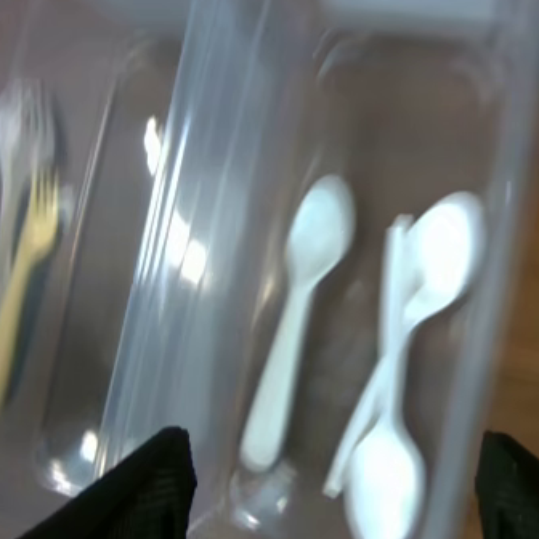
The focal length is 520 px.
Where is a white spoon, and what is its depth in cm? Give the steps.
Position in the image: (326, 218)
Edges: (244, 464), (340, 178)
Apparent size = sqrt((340 - 244)^2 + (464 - 178)^2) = 302 px
Real size ≈ 17.2 cm
Distance from the camera = focal length * real size / apparent size = 520 * 17.2 / 302 = 29.6 cm
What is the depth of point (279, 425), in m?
0.289
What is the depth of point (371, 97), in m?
0.297
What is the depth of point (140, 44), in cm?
33.7
